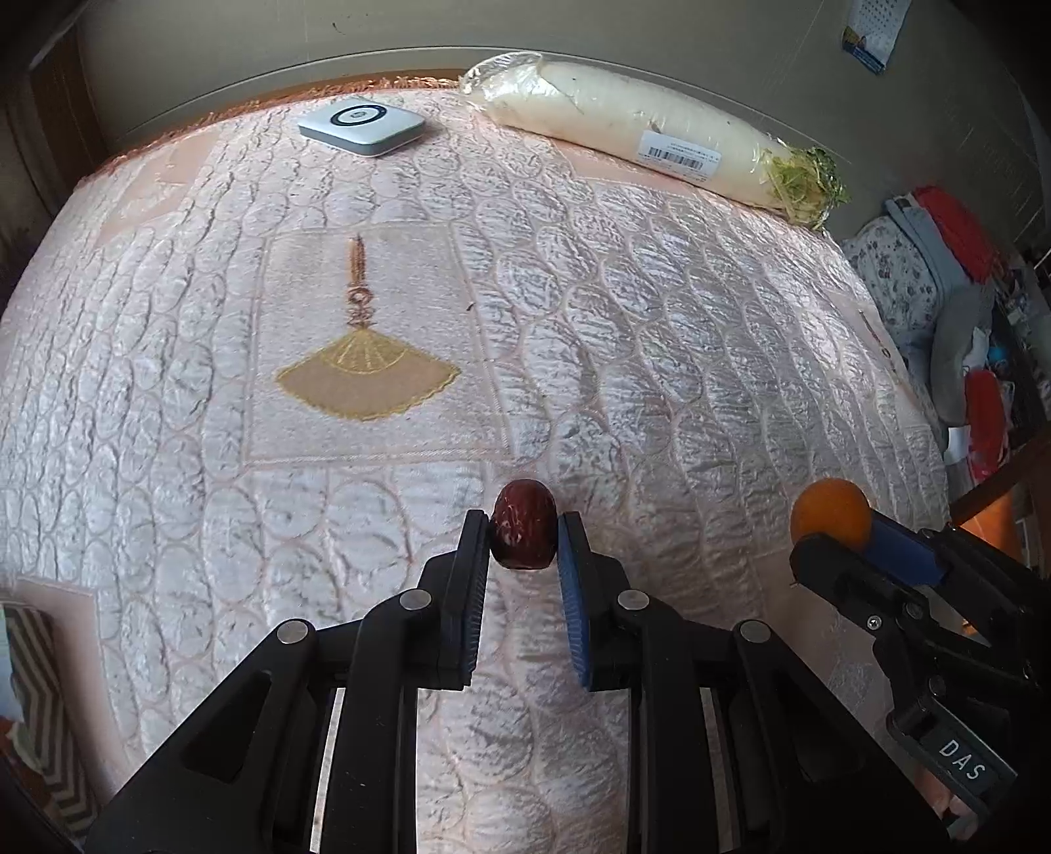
Tell me which way the orange at (833, 508) should move sideways to be centred in the frame. Format: JSON -> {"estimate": "left"}
The wrinkled dark red jujube doesn't move. Which way, right or left, does the orange at (833, 508) need to travel in the image to reach it? Format: JSON -> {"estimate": "left"}
Looking at the gripper camera image, is the wrinkled dark red jujube narrower than 3 centimeters? Format: JSON -> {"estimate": true}
